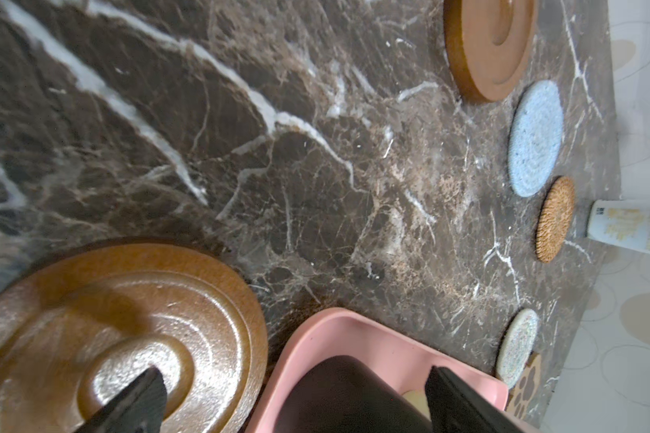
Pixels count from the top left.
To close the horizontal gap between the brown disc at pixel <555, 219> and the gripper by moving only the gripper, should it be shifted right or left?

Right

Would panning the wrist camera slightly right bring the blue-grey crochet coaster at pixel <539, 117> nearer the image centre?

Yes

